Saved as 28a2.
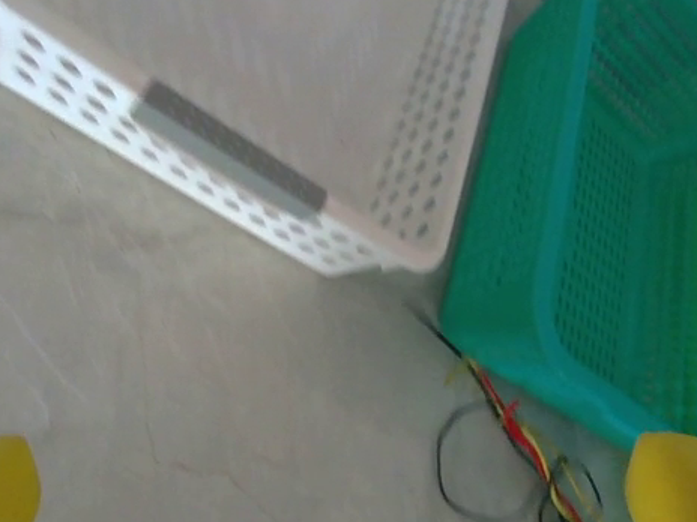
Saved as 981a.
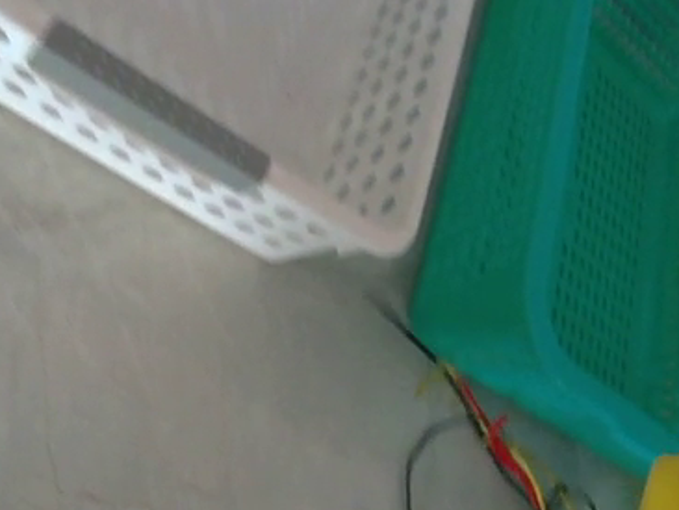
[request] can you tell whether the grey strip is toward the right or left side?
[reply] left
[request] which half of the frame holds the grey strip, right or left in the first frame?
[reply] left
